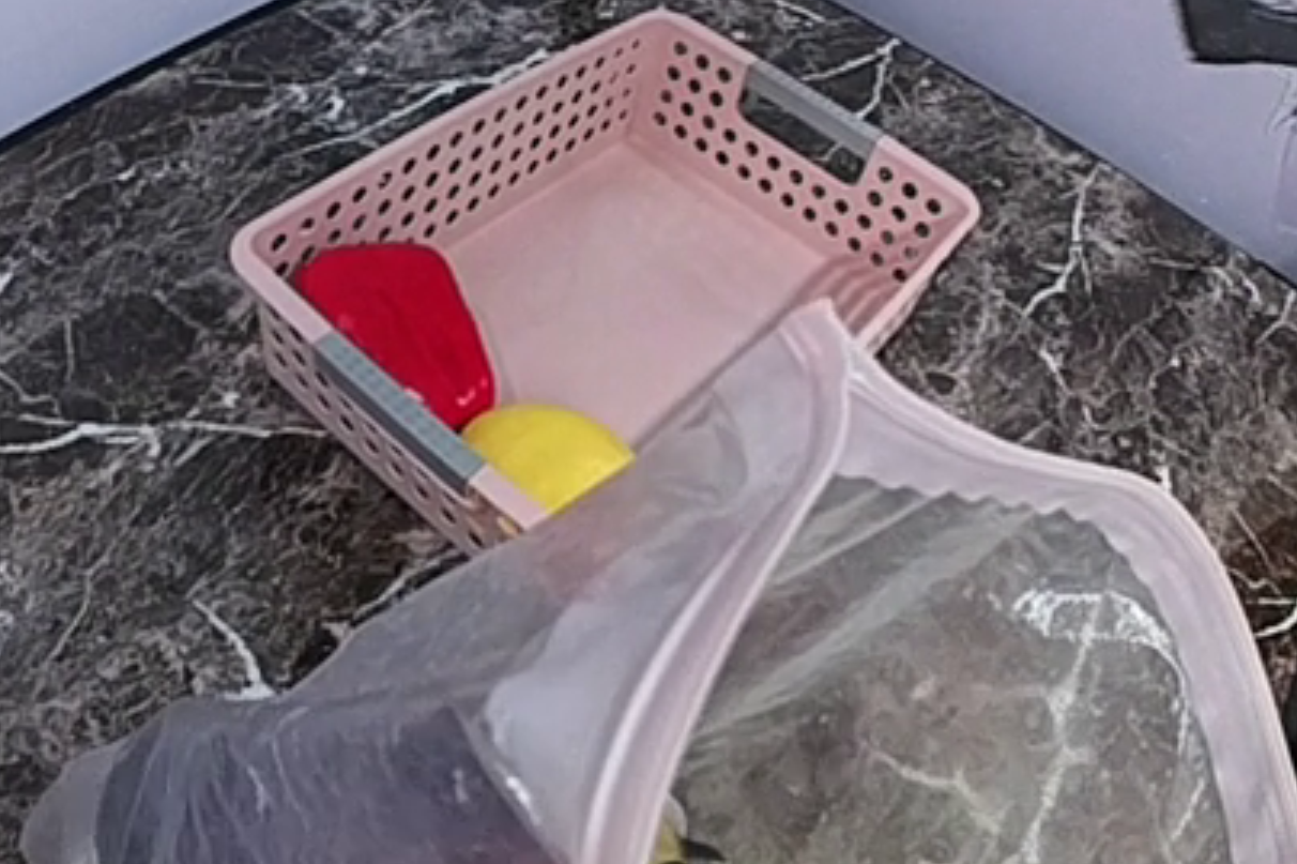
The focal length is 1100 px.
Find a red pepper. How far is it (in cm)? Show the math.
Position in the image: (390, 297)
Edge pixels: (342, 248), (493, 388)
Size in the image = sqrt((493 - 342)^2 + (388 - 248)^2) = 206 px
Actual size ≈ 8.4 cm
Depth = focal length * actual size / size in the image = 1100 * 8.4 / 206 = 44.9 cm
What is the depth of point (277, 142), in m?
0.582
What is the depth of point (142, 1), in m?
0.604
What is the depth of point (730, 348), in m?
0.534
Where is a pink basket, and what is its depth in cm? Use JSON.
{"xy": [624, 226], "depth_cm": 58.0}
